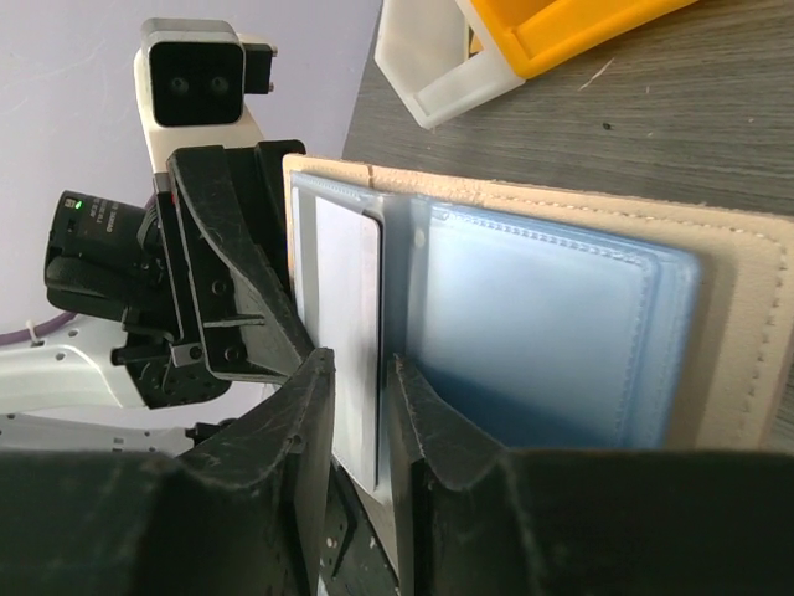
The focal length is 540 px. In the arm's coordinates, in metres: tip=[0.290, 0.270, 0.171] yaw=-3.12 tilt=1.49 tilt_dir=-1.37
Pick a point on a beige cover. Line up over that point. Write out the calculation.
Beige cover: pixel (756, 248)
Going straight down, the gripper lands at: (361, 360)
Gap right in the image: about 0.096 m
Gap up in the image: about -0.015 m (measured in the arm's xy plane; from this camera angle, the point appears above the landing spot)
Image right, in the arm's axes = (cos(yaw), sin(yaw)) = (cos(-3.12), sin(-3.12)) = (-1.000, -0.022)
Image up, in the arm's axes = (-sin(yaw), cos(yaw)) = (0.022, -1.000)
Move = gap right * image right + gap up * image up = 0.096 * (-1.000, -0.022) + (-0.015) * (0.022, -1.000) = (-0.096, 0.013) m
Target = tip + move = (0.290, 0.270) + (-0.096, 0.013) = (0.194, 0.283) m
Length of the move = sqrt((-0.096)^2 + 0.013^2) = 0.097 m
Lined up before moving (within 0.02 m)? 0.097 >= 0.02, so no
